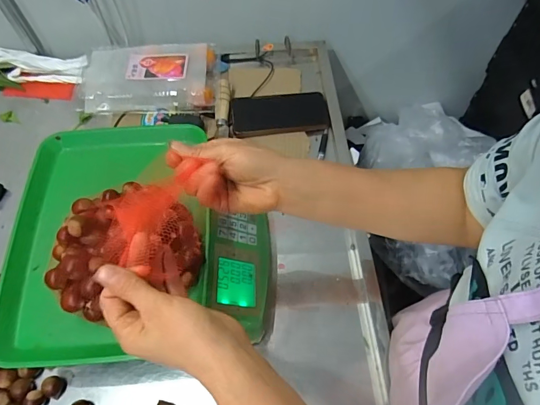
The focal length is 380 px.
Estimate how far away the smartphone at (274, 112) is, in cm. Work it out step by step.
Opposite edges: (230, 118), (329, 110)
True size parallel to the image plane ≈ 17.1 cm
Apparent size = √((329 − 230)² + (118 − 110)²) = 99 px
Distance = focal length × true size / apparent size = 380 × 17.1 / 99 = 65.6 cm
